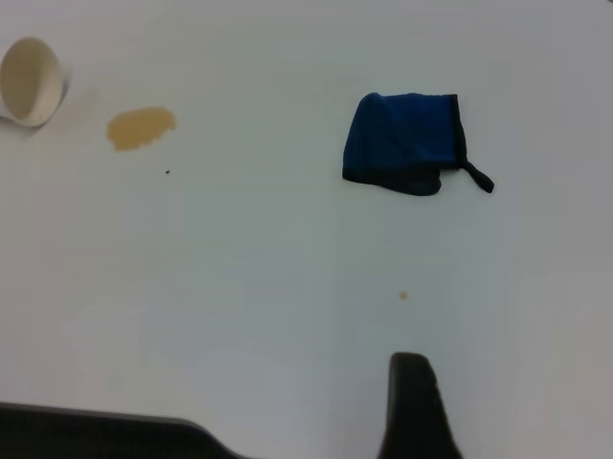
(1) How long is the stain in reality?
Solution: 7.4 cm
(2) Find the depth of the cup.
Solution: 63.5 cm
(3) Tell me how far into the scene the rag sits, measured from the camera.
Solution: 59.9 cm
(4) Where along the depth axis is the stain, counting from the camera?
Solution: 62.5 cm
